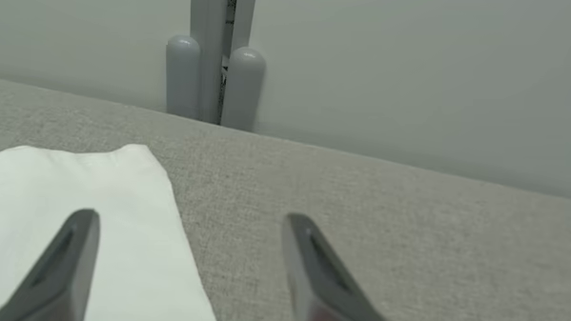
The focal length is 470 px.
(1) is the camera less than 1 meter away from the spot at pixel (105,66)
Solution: yes
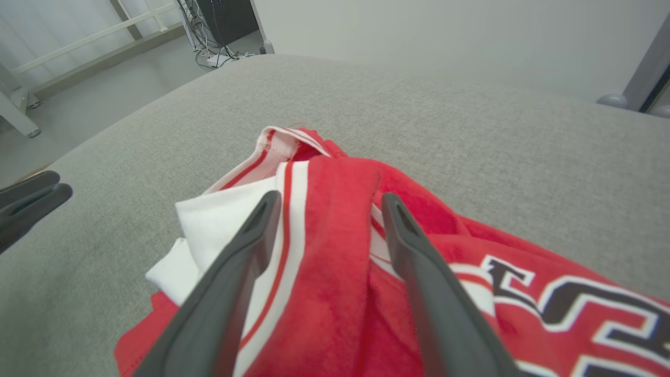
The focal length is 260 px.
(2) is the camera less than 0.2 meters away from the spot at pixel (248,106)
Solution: no
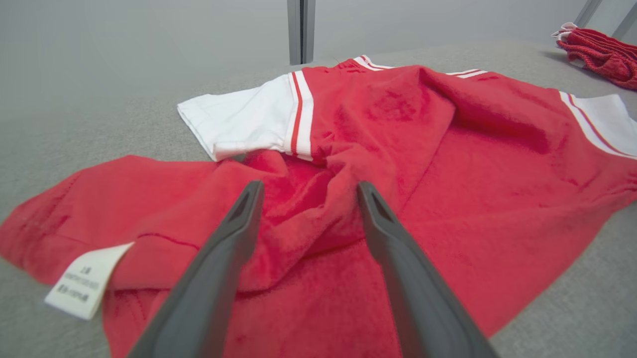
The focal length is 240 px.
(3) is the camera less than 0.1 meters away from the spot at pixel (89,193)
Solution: no
